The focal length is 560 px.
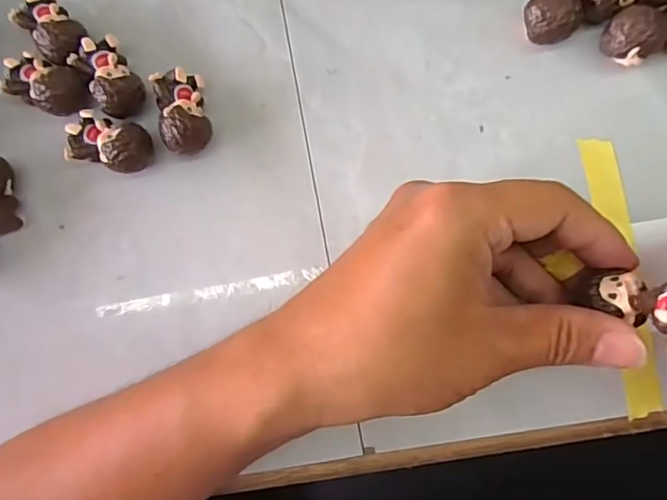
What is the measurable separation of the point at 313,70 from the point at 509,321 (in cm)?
15.7

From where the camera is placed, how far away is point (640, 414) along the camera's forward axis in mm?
267

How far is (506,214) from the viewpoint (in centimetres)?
20.4

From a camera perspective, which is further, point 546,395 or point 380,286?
point 546,395

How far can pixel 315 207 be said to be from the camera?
280 mm

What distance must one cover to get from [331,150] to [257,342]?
0.375 ft

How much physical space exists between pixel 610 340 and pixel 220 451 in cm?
15.0

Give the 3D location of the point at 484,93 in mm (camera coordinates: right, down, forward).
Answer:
(73, -76, 282)

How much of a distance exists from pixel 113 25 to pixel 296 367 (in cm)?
20.6

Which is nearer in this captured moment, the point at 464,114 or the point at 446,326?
the point at 446,326

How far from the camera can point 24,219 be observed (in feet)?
0.914

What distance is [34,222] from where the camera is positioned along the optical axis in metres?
0.281

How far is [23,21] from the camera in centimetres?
27.3

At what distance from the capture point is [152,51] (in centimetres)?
28.3

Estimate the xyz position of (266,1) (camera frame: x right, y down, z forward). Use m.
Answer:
(-0.035, -0.129, 0.290)

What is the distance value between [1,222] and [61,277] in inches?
1.54

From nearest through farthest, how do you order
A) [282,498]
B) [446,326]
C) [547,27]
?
[446,326] → [547,27] → [282,498]

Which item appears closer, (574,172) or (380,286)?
(380,286)

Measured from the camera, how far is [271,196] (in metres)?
0.281

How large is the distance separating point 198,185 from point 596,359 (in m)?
0.191

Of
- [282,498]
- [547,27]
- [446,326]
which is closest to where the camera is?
[446,326]

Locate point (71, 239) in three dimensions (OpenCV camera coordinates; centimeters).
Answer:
(-13.4, -0.5, 27.9)

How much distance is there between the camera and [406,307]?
0.641 feet
